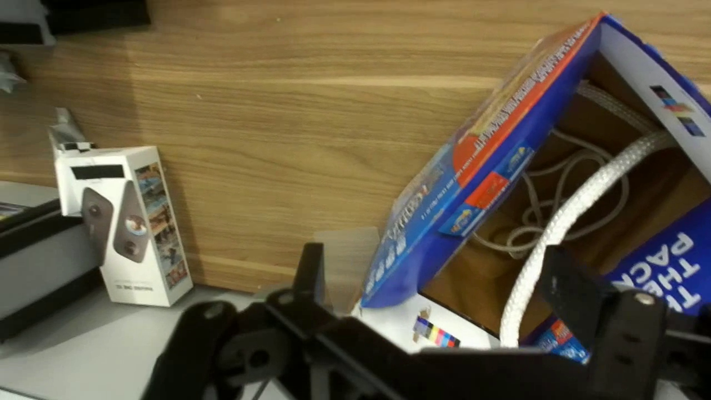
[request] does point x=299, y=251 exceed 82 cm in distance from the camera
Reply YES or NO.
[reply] NO
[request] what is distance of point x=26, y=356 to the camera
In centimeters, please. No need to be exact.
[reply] That's 53 cm.
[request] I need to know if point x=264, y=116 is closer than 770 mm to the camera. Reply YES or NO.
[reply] YES
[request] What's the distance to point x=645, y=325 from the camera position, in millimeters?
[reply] I'd say 100 mm.
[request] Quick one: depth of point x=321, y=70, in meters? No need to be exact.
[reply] 0.49 m from the camera.
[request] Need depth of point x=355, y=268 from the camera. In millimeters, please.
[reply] About 581 mm.
